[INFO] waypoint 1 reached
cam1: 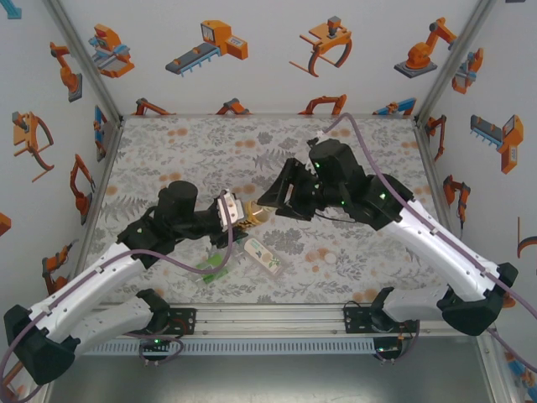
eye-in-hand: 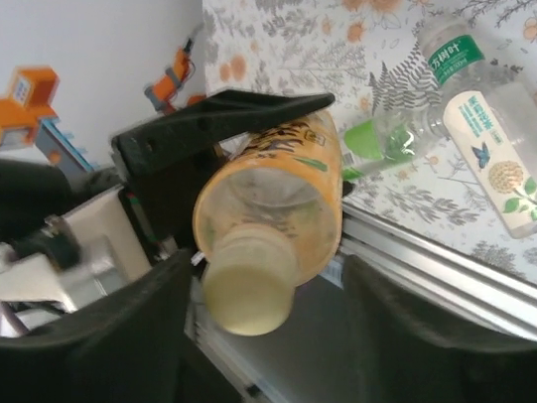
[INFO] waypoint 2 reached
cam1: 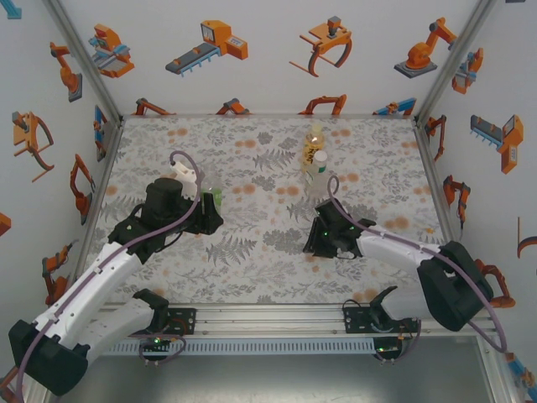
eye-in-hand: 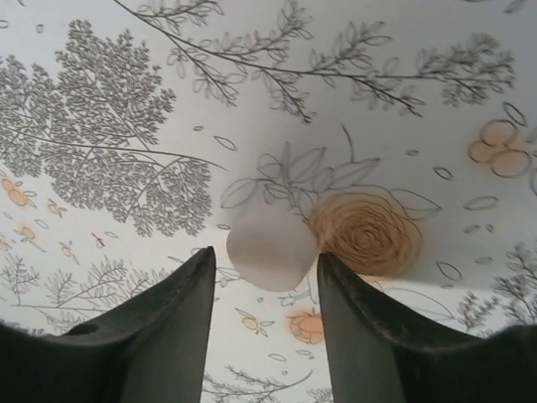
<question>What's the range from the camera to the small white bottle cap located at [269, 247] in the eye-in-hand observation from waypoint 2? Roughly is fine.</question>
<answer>14 cm</answer>
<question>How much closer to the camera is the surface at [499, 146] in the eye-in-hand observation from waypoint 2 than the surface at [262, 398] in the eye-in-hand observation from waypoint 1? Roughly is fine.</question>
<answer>76 cm</answer>
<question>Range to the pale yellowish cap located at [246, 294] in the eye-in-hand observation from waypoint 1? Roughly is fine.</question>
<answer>12 cm</answer>
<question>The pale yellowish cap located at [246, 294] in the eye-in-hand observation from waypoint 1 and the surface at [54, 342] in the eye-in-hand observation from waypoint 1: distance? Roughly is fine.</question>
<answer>7 cm</answer>
